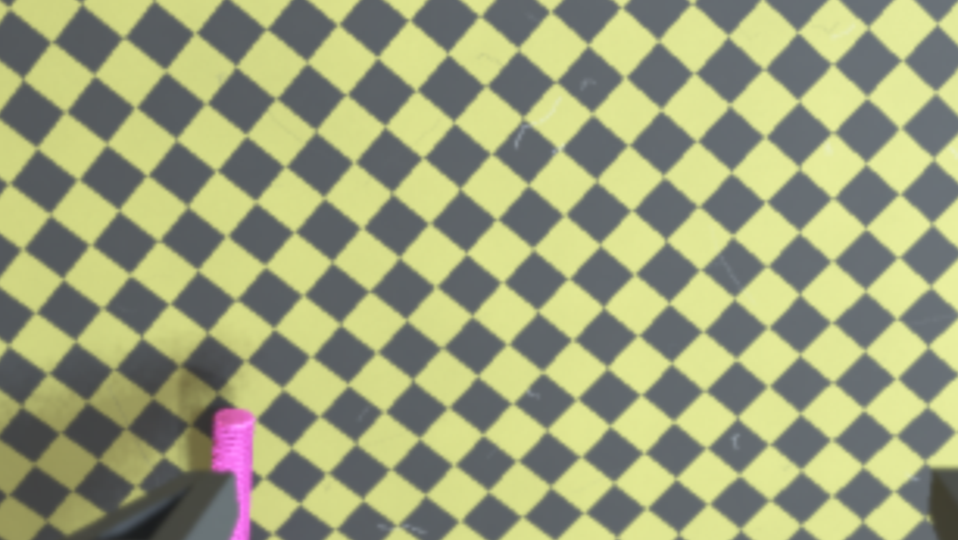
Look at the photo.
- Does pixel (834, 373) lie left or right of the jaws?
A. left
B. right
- B
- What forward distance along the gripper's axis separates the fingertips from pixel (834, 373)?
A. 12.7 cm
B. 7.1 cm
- A
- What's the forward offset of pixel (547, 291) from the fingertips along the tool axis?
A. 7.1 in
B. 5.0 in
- B
